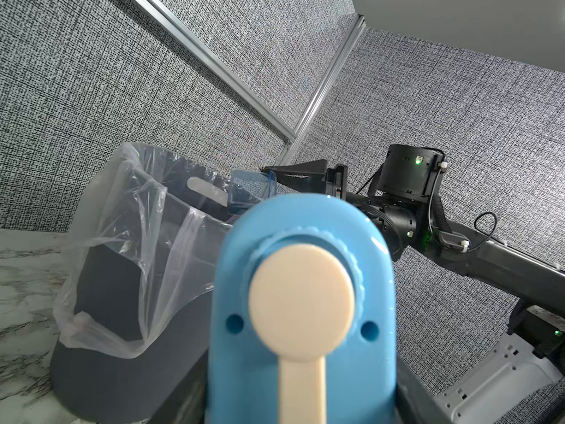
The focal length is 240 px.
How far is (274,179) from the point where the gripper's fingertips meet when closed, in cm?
23.0

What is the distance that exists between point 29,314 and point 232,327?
0.445 m

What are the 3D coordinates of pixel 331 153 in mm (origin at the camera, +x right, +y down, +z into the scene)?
(180, -194, 847)

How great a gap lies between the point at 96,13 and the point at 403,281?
2.898ft

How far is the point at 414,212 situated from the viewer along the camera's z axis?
29.0 cm

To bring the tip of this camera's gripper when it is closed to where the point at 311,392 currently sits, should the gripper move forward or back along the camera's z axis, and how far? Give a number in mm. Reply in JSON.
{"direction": "back", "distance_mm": 38}

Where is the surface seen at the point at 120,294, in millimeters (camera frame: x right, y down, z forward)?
(-149, 72, 226)

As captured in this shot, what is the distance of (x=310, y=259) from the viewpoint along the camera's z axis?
2.31 inches

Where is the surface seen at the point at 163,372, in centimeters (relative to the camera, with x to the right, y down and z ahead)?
(-13.2, 16.8, 26.8)

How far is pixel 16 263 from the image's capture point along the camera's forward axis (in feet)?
1.311

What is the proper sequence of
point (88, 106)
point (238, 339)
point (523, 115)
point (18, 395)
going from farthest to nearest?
point (523, 115) → point (88, 106) → point (18, 395) → point (238, 339)

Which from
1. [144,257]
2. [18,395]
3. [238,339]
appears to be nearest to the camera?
[238,339]

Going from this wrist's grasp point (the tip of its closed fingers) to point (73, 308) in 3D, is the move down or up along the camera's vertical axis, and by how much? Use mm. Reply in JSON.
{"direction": "down", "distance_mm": 39}

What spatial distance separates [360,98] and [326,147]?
0.190 meters

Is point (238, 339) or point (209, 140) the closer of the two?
point (238, 339)

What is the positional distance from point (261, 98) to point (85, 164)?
0.469 metres

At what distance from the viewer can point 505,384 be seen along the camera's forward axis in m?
0.325

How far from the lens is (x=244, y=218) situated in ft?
0.236

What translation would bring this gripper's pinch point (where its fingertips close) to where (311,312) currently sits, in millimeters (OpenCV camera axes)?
(2, -29, -37)

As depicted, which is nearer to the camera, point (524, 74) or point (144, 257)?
point (144, 257)

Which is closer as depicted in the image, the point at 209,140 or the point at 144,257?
the point at 144,257

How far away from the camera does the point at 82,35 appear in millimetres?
425

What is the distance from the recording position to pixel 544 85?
1.879 feet

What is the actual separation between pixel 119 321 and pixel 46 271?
0.974ft

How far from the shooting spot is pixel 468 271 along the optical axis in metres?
0.295

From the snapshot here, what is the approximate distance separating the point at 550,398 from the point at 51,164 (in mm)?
1166

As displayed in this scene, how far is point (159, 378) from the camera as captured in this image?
268 millimetres
